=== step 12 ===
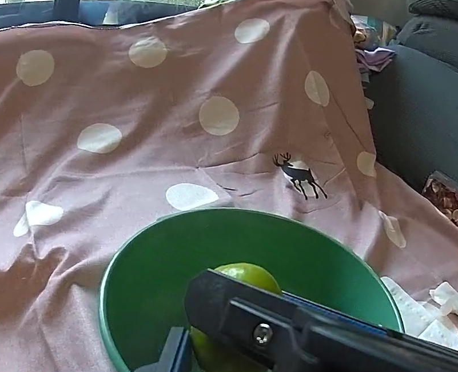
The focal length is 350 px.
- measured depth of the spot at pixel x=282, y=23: 24 inches
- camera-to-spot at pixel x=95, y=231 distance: 14 inches
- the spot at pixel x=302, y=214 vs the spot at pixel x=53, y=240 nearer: the spot at pixel x=53, y=240
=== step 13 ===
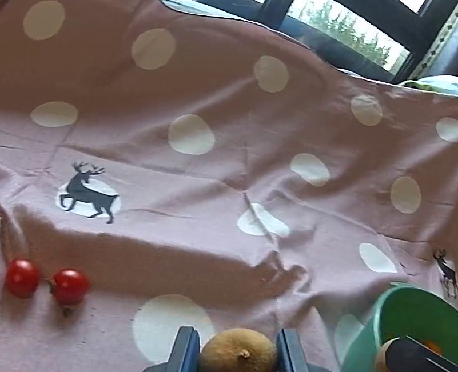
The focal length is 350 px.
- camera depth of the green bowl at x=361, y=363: 9 inches
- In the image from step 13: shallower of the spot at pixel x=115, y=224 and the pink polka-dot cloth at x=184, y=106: the spot at pixel x=115, y=224
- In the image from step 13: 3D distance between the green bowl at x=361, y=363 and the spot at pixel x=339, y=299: 4 inches
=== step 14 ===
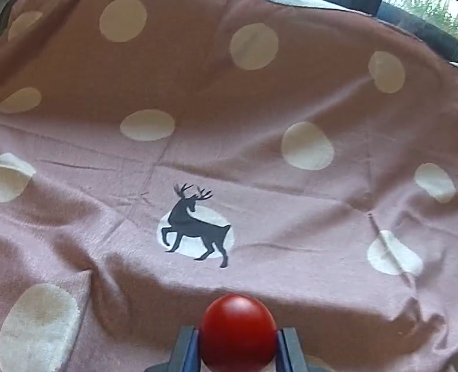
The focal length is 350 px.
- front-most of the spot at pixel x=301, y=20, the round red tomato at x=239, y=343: the round red tomato at x=239, y=343
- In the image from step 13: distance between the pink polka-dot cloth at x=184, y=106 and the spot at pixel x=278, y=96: 6 inches
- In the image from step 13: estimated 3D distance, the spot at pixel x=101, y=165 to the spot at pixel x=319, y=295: 11 inches
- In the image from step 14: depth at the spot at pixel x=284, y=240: 12 inches
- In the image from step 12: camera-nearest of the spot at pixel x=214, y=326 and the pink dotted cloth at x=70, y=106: the spot at pixel x=214, y=326
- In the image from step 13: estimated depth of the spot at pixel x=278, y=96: 22 inches
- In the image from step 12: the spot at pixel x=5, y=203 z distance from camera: 14 inches
